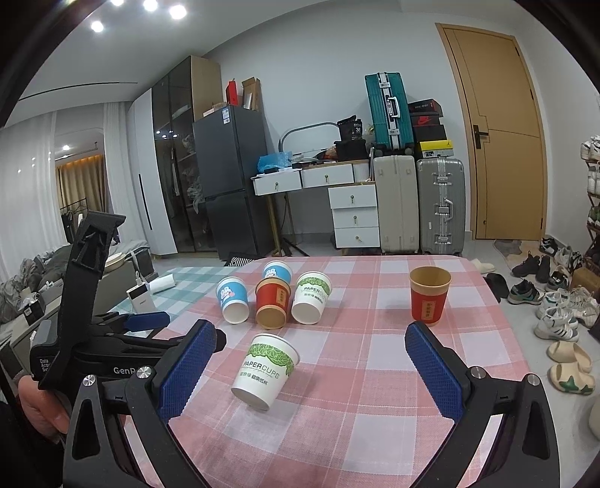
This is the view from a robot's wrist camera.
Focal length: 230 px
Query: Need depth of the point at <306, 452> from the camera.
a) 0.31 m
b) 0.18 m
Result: b
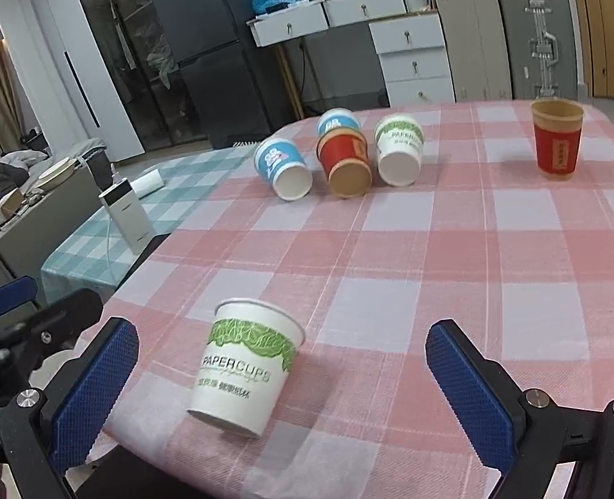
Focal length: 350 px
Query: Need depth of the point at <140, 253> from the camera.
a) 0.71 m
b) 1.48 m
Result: a
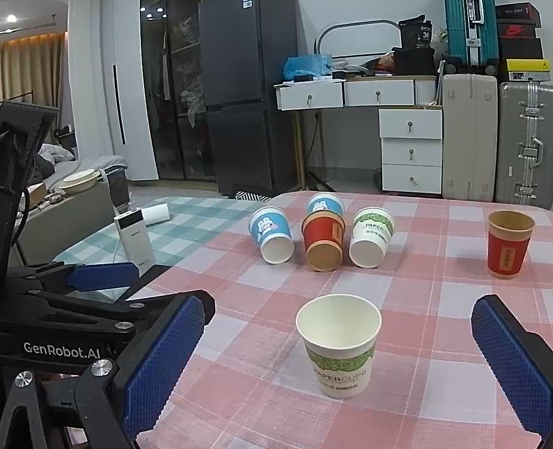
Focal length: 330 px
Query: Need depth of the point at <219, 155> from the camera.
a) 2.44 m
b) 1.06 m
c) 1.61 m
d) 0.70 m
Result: a
